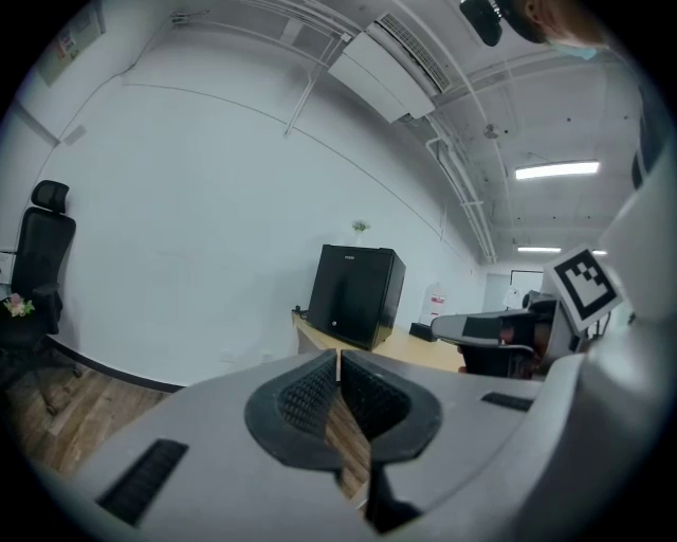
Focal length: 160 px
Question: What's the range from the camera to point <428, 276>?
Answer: around 222.3 centimetres

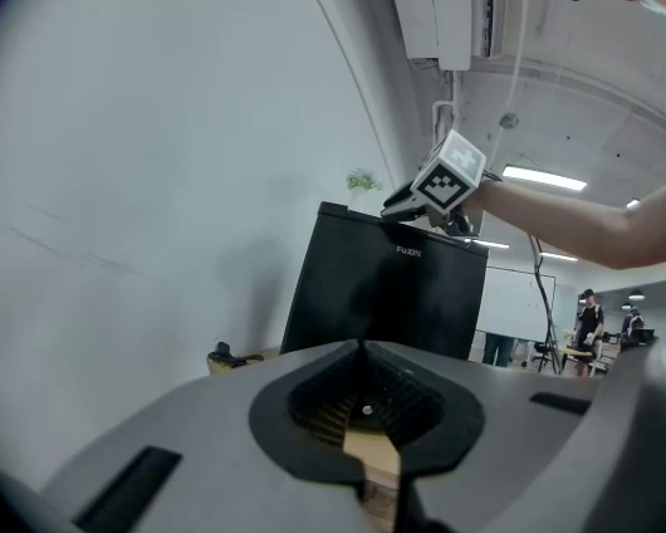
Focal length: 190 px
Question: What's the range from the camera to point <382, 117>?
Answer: around 120.7 centimetres

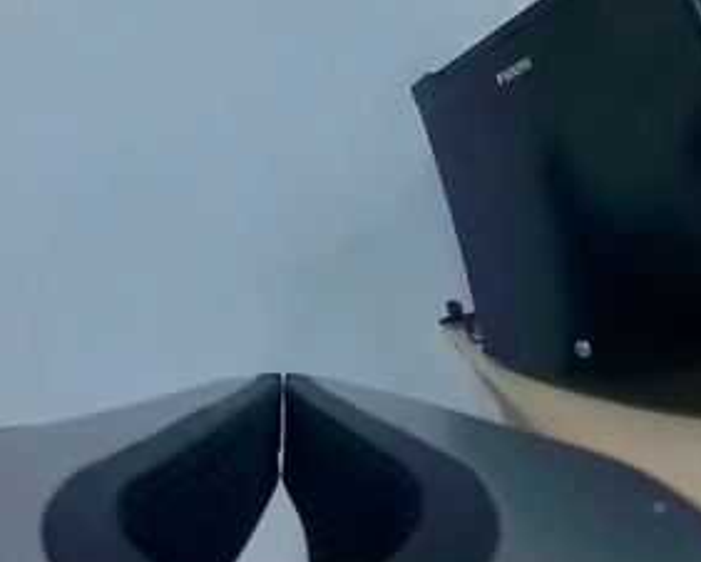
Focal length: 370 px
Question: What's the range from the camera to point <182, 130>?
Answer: around 78.5 centimetres

